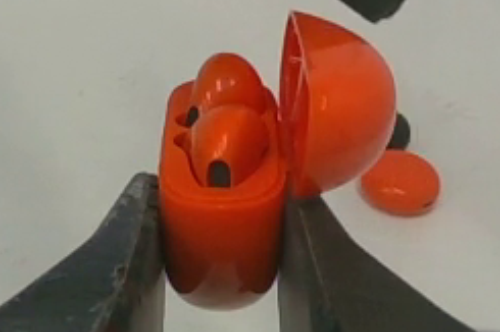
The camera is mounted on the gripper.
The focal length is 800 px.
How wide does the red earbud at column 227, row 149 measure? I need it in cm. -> roughly 1.3cm
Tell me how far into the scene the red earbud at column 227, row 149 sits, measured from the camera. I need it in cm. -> Somewhere near 12.2cm.
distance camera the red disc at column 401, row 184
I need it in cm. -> Roughly 47.8cm from the viewpoint.
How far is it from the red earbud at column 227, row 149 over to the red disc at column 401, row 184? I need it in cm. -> That's roughly 37.3cm.
